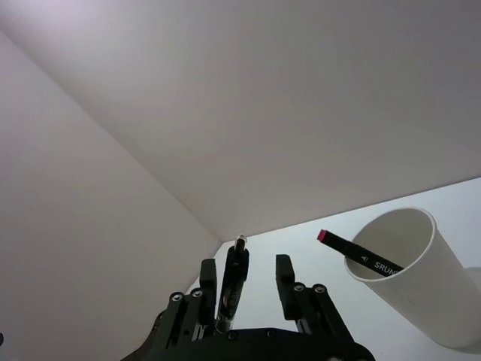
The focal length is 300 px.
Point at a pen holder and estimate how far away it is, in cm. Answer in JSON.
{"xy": [433, 292], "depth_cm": 23.7}
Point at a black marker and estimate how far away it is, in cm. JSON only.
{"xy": [355, 252], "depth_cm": 27.9}
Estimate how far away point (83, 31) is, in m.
0.660
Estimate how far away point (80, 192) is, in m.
0.820
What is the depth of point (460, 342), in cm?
25.9
